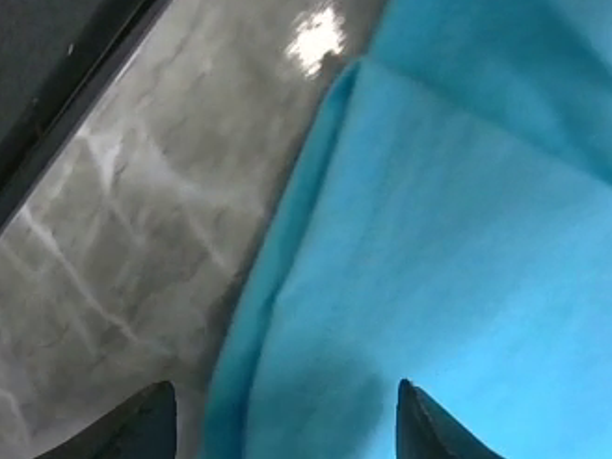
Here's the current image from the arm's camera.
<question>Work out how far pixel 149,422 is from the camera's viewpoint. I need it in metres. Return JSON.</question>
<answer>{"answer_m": 0.123}</answer>
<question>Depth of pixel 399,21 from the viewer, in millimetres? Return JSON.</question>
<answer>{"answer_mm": 142}</answer>
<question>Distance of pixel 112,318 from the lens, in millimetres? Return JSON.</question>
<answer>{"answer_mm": 144}</answer>
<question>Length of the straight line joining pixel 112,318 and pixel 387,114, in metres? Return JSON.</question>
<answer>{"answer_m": 0.067}</answer>
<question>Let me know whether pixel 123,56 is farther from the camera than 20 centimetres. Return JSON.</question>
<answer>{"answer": false}</answer>
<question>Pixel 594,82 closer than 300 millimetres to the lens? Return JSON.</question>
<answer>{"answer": true}</answer>
